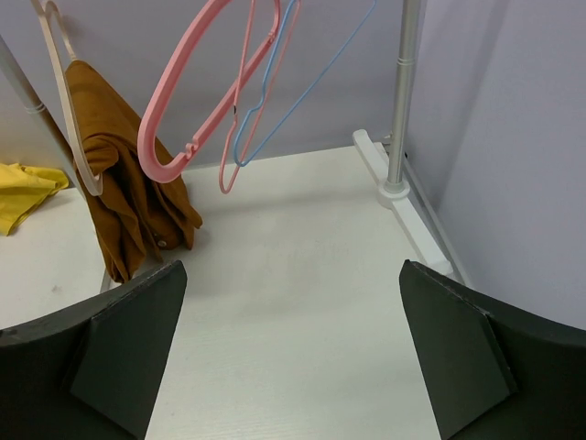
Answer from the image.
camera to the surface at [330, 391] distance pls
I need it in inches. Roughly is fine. 17 in.
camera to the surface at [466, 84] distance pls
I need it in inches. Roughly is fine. 20 in.
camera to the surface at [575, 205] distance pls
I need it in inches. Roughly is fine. 14 in.
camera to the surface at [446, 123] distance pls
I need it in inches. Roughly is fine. 23 in.
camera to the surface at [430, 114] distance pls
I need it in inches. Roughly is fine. 25 in.
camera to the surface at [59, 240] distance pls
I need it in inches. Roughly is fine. 26 in.
